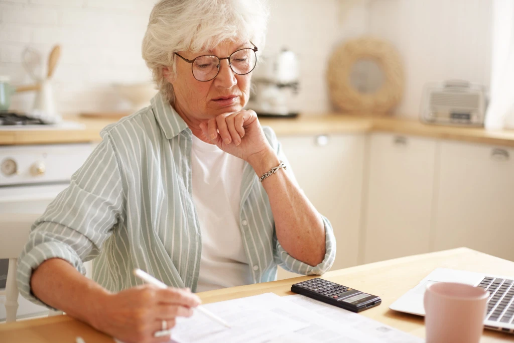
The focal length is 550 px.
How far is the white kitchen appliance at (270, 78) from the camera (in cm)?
300.0
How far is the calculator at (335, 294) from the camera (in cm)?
99.7
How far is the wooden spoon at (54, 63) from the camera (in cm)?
251.0
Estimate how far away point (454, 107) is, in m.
2.80
